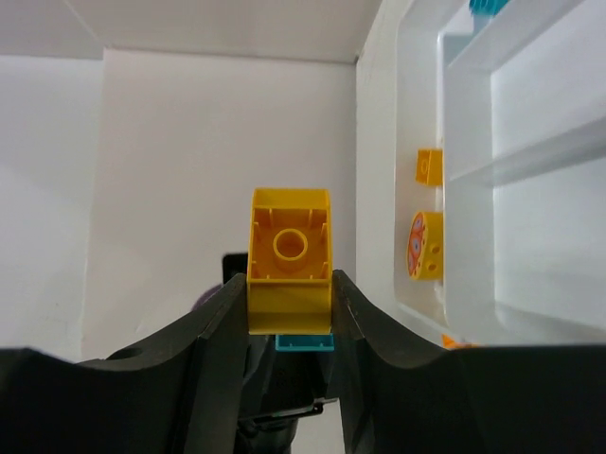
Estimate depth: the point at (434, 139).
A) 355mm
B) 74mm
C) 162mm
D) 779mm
A
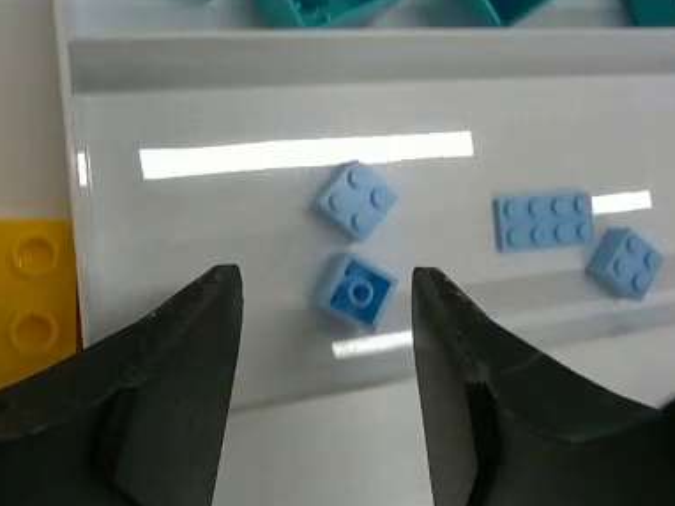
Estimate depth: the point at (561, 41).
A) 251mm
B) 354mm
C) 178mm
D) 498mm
C
